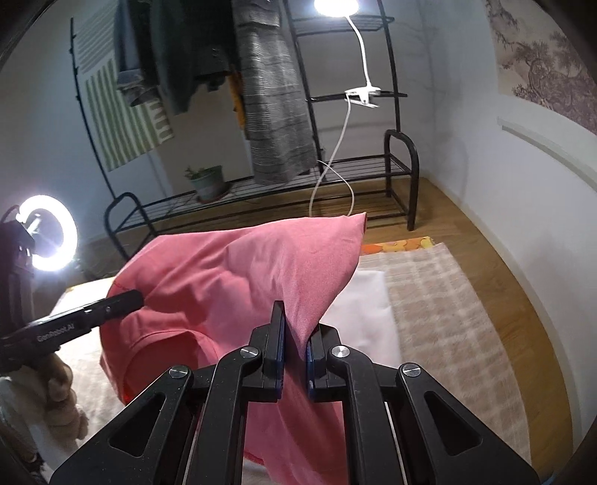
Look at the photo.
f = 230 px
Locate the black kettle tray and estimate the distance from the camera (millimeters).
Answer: I don't see any black kettle tray in this image.
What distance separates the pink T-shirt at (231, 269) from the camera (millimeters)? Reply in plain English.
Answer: Around 182 millimetres.
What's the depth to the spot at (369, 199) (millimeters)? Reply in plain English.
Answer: 1128 millimetres, roughly.
